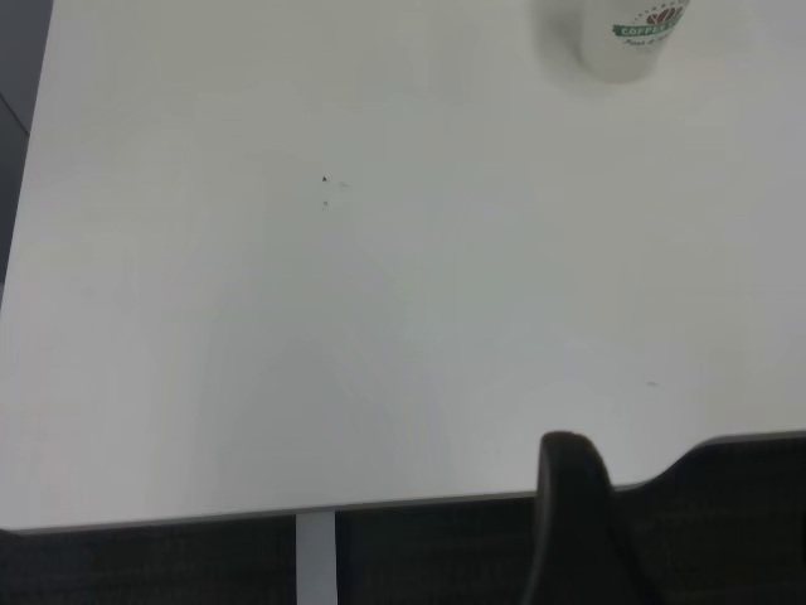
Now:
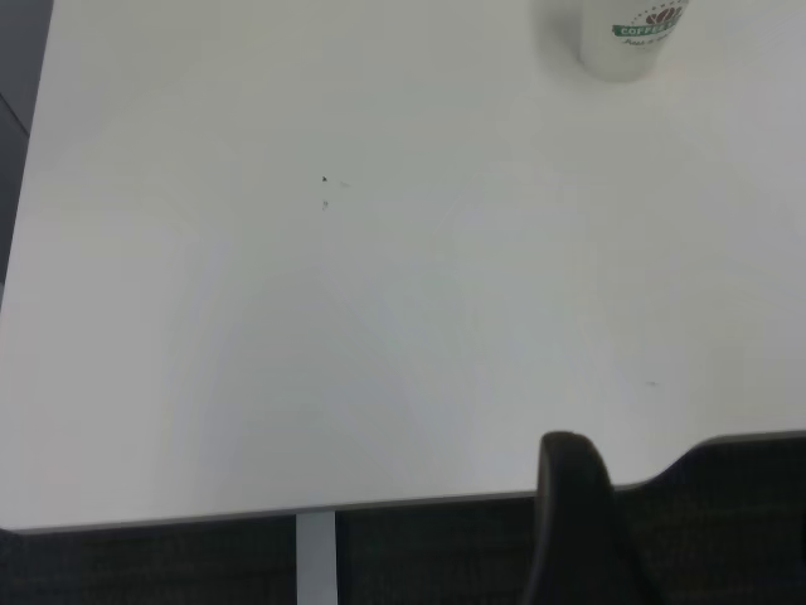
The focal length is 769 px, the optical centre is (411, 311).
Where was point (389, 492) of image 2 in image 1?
[389, 492]
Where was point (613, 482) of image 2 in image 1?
[613, 482]
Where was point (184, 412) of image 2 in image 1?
[183, 412]
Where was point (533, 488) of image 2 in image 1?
[533, 488]
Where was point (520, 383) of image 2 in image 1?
[520, 384]
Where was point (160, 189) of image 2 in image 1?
[160, 189]
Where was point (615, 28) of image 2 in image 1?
[615, 28]
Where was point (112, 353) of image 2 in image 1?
[112, 353]
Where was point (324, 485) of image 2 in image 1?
[323, 486]
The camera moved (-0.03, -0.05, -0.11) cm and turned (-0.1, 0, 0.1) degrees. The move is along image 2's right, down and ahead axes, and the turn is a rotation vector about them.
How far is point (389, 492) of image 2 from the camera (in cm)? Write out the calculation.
Same point in image 1: (389, 492)
Lens distortion: small
Corrected for the turn = (389, 492) rotated by (0.1, 0, -0.1) degrees = (389, 491)
Parallax in y = 491 - 492 = -1 px, too small to triangulate
Depth ~ 46.7 cm
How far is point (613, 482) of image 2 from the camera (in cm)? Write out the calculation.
Same point in image 1: (613, 482)
Lens distortion: small
Corrected for the turn = (613, 482) rotated by (0.1, 0, -0.1) degrees = (613, 480)
Parallax in y = 480 - 482 = -2 px, too small to triangulate
Depth ~ 47.0 cm
